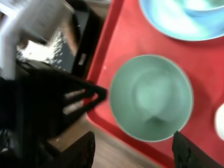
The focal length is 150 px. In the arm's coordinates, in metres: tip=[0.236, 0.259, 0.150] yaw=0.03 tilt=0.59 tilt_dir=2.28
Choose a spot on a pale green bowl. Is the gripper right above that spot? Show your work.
Pale green bowl: at (152, 95)
Where the gripper would land: (171, 107)
Offset right in the picture ~ -0.032 m
Offset up in the picture ~ 0.018 m
Picture right, in the arm's axes = (cos(yaw), sin(yaw)) = (cos(0.03), sin(0.03)) = (1.000, 0.030)
Picture up, in the arm's axes = (-sin(yaw), cos(yaw)) = (-0.030, 1.000)
Move = offset right * picture right + offset up * picture up = -0.032 * (1.000, 0.030) + 0.018 * (-0.030, 1.000) = (-0.033, 0.017) m
New position = tip + move = (0.236, 0.259) + (-0.033, 0.017) = (0.203, 0.276) m
Distance to move = sqrt((-0.033)**2 + 0.017**2) = 0.037 m
Lined up (within 0.02 m)? 0.037 >= 0.02, so no
